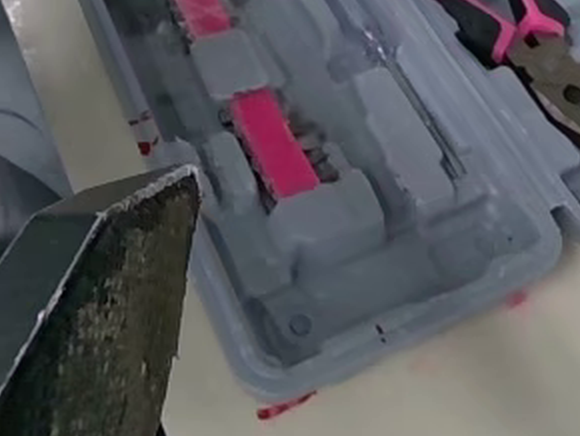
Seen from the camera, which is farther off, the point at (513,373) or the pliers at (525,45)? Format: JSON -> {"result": "pliers at (525,45)"}
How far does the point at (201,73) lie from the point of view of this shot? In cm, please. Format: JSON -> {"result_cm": 30.0}
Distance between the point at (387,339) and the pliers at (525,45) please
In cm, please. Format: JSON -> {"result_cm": 14.2}
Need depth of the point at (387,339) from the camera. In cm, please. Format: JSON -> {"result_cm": 24.9}
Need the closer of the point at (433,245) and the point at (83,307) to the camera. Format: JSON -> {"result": "point at (83,307)"}
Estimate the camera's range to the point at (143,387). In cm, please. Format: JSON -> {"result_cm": 8.5}
